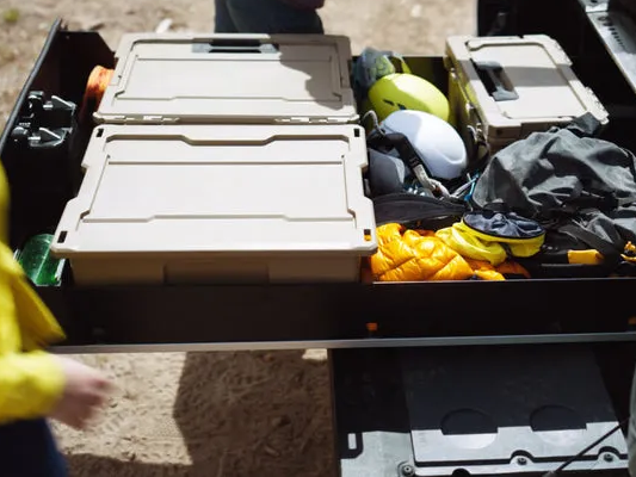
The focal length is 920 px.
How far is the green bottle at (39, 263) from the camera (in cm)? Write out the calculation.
Opposite edges: (39, 234), (39, 286)
Actual size ~ 15.9 cm
Size in the image = 286 - 234 = 52 px
Depth = focal length * actual size / size in the image = 920 * 15.9 / 52 = 281.3 cm
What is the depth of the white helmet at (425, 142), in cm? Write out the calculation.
Opposite edges: (394, 111), (461, 175)
Actual size ~ 31.3 cm
Size in the image = sqrt((461 - 394)**2 + (175 - 111)**2) = 93 px
Depth = focal length * actual size / size in the image = 920 * 31.3 / 93 = 309.6 cm
